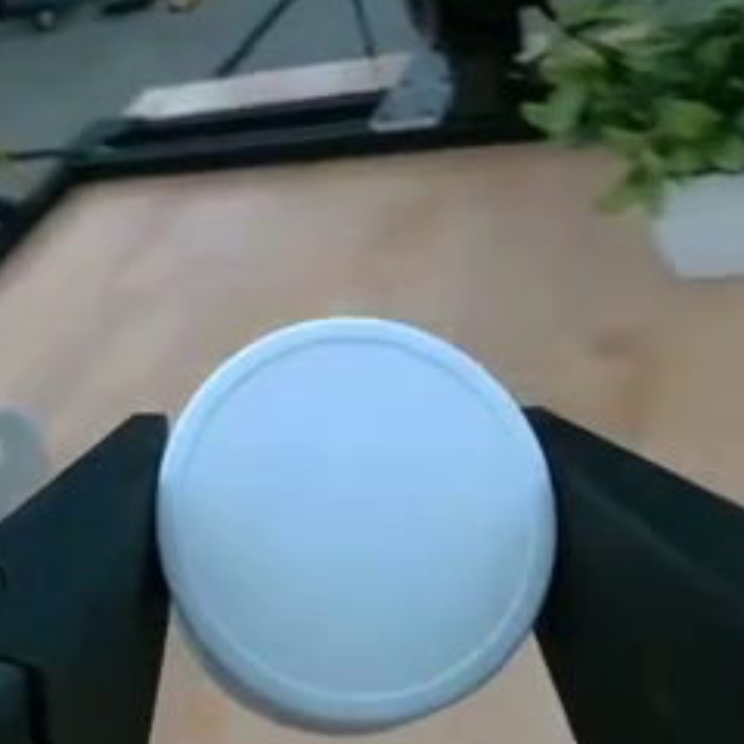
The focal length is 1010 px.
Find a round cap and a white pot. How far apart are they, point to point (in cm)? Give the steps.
Round cap: at (358, 488), depth ≈ 9.2 cm
White pot: at (736, 215), depth ≈ 47.7 cm
Difference in the image plane ≈ 23.2 cm
Depth difference = 47.7 - 9.2 = 38.5 cm
Total distance = √(difference in the image plane² + depth difference²) = √(23.2² + 38.5²) = 44.9 cm
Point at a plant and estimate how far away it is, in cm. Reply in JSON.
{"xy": [714, 75], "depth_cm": 44.2}
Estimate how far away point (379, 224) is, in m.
0.665
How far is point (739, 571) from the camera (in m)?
0.067
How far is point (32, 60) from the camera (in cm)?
433.3
